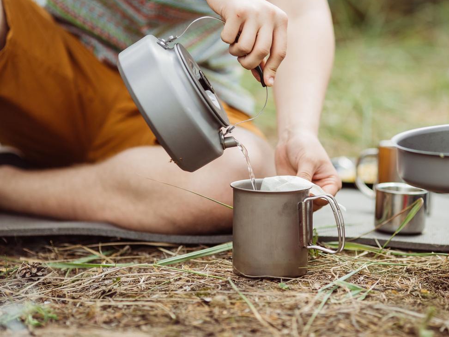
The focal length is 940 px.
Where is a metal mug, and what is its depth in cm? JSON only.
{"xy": [276, 231], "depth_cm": 109.1}
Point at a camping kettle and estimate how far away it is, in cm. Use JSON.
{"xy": [177, 100], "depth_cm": 104.1}
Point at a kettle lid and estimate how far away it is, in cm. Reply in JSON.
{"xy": [202, 85], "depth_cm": 113.2}
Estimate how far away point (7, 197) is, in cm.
141.1
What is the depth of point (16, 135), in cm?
144.4
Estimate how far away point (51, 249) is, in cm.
131.8
